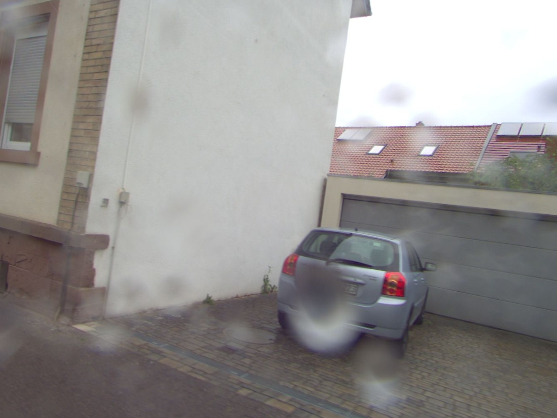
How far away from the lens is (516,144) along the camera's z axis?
95.4ft

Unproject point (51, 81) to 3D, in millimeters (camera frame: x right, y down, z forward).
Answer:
(-2838, -1531, 5240)

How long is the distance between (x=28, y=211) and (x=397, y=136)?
106ft

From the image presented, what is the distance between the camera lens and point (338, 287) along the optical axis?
521 cm

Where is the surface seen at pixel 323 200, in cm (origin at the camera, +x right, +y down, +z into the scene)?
(107, -20, 1061)

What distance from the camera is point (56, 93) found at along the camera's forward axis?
5205mm

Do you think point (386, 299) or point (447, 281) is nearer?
point (386, 299)

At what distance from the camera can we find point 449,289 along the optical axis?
29.8 feet

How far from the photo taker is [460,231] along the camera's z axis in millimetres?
9096

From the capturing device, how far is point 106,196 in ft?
15.9

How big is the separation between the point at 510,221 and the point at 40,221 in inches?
324

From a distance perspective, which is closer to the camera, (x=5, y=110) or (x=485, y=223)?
(x=5, y=110)

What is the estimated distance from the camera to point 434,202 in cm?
923

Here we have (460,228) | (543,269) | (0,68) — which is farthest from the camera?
(460,228)

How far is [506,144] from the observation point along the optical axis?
29.3 m

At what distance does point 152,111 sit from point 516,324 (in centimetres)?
756

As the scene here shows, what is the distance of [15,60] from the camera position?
5971 mm

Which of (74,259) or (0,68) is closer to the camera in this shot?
(74,259)

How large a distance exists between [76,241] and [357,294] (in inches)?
127

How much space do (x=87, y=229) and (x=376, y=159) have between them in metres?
28.9

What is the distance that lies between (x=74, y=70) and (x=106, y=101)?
793 millimetres

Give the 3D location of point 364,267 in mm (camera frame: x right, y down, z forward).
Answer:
(1002, 669, 5211)

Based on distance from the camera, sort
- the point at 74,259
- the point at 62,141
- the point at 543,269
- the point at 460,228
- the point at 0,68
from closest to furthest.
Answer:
1. the point at 74,259
2. the point at 62,141
3. the point at 0,68
4. the point at 543,269
5. the point at 460,228
